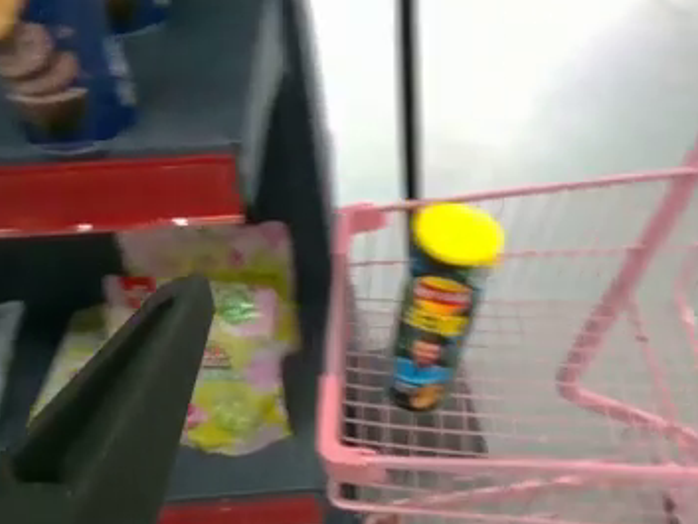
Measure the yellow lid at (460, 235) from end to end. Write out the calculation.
Real span ≈ 7.0 cm
Edges: (414, 235), (503, 235)
Span in pixels = 503 - 414 = 89 px
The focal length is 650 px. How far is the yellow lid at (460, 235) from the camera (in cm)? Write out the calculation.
Distance from the camera = focal length × real span / span in pixels = 650 × 7.0 / 89 = 51.1 cm
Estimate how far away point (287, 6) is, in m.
0.579
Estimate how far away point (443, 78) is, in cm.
228.0
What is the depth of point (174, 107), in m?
0.401
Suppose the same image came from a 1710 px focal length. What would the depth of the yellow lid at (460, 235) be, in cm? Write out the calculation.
Distance from the camera = focal length × real span / span in pixels = 1710 × 7.0 / 89 = 134.5 cm
